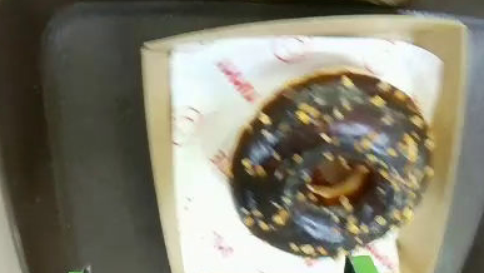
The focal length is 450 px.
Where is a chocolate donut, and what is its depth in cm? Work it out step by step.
Pixel: (329, 163)
Edges: (241, 214), (419, 112)
Size in pixels = √((419 − 241)² + (214 − 112)²) = 205 px
Actual size ≈ 9.0 cm
Distance from the camera = focal length × actual size / size in pixels = 450 × 9.0 / 205 = 19.8 cm
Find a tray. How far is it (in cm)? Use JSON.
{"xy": [71, 140], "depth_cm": 20.9}
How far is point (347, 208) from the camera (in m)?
0.197
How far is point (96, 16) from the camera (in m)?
0.188
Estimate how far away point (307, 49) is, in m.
0.186
